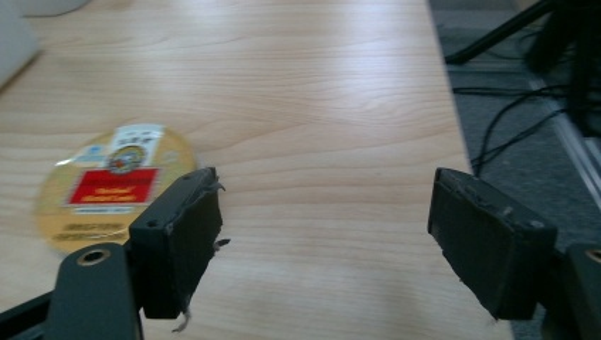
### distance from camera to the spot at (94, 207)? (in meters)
0.128 m

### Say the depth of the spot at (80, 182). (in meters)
0.137 m

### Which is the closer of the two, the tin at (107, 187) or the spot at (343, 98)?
The tin at (107, 187)

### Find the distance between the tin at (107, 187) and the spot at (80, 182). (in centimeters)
1.4 cm

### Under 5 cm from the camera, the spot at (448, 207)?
No

